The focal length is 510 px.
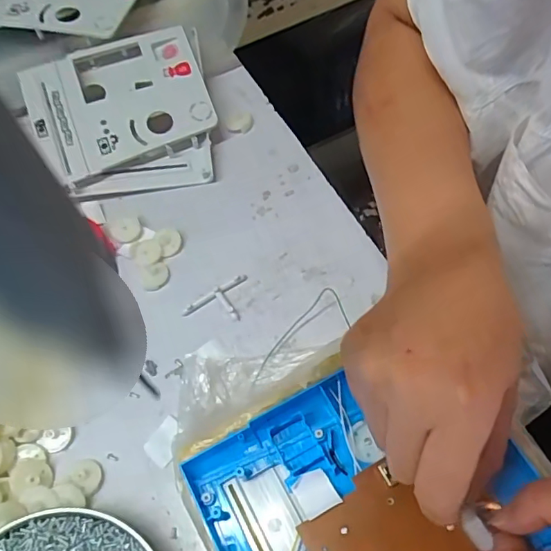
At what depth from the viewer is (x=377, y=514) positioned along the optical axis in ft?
0.833

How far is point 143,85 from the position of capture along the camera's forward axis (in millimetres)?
445

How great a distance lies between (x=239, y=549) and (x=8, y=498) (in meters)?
0.143

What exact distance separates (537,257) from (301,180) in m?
0.196

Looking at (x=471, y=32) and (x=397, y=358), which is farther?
(x=471, y=32)

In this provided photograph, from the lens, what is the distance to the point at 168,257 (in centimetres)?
39.1

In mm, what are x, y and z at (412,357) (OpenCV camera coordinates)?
(60, 36, 219)

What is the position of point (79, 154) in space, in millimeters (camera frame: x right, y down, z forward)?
(-155, -95, 420)

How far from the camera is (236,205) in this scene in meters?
0.413

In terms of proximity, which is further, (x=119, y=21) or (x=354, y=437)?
(x=119, y=21)

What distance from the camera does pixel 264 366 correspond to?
33.7cm

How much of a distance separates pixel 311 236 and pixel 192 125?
0.450 ft

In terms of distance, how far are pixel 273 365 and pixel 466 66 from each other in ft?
0.725

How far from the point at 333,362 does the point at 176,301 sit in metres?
0.136

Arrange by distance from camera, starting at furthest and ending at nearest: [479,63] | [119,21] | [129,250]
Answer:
[119,21]
[129,250]
[479,63]

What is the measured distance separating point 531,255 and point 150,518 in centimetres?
27.6

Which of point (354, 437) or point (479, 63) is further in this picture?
point (479, 63)

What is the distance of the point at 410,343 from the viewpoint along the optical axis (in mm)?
225

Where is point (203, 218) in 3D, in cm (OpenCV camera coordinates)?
(-5.7, -4.4, 41.0)

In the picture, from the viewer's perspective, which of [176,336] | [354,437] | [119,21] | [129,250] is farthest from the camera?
[119,21]

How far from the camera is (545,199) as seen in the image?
0.904ft

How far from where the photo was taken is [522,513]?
0.746ft

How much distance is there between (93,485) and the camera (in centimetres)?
31.0
